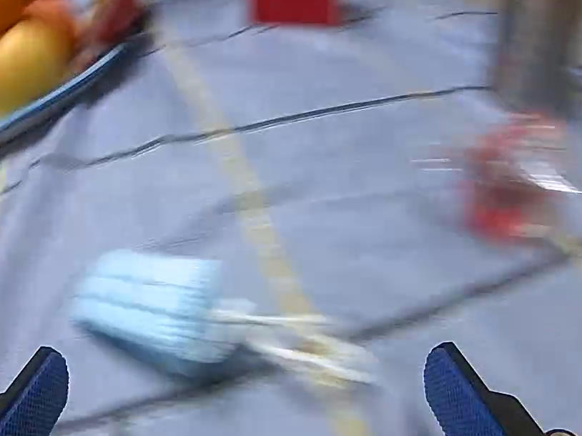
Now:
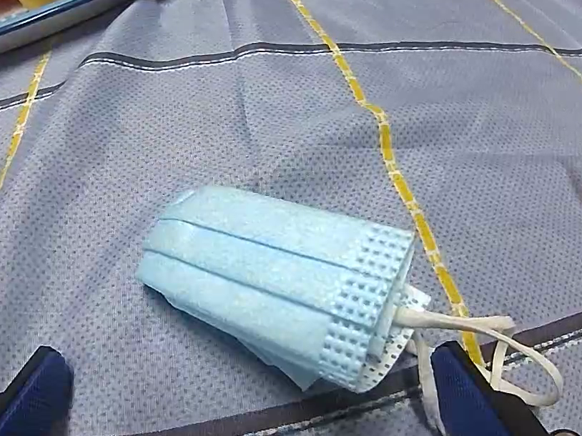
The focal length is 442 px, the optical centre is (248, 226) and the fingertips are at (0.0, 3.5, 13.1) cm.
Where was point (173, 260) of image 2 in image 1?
[95, 300]
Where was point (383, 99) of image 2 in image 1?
[260, 169]
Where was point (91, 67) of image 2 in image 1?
[40, 168]
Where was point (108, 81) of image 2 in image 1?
[52, 179]
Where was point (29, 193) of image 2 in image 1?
[0, 266]
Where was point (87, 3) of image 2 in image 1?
[33, 114]
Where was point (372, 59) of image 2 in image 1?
[254, 137]
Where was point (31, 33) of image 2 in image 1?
out of view
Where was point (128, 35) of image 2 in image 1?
[67, 138]
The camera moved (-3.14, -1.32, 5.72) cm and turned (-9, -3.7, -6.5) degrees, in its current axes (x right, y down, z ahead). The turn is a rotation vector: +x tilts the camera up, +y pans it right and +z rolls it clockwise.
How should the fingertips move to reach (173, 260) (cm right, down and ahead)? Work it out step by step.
Same point in image 1: (95, 300)
Lens distortion: too large to triangulate
Depth ≈ 11.2 cm
Right of the camera = (x - centre x) × depth / focal length = (173 - 248) × 11.2 / 442 = -1.9 cm
Down from the camera = (y - centre y) × depth / focal length = (260 - 226) × 11.2 / 442 = 0.9 cm
From the fingertips = (right, down, depth) - fingertips = (-1.9, 0.9, 11.2) - (0.0, 3.5, 13.1) = (-1.9, -2.6, -1.9) cm
Is that point where the fingertips would close? no
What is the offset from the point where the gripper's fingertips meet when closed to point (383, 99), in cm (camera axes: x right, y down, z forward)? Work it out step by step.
Same point in image 1: (260, 169)
Lens distortion: too large to triangulate
Depth ≈ 18.0 cm
Right of the camera ≈ 5.9 cm
Down from the camera ≈ -5.5 cm
From the fingertips = (right, down, depth) - fingertips = (5.9, -5.5, 18.0) - (0.0, 3.5, 13.1) = (5.9, -9.0, 4.9) cm
Is that point where the fingertips would close? no
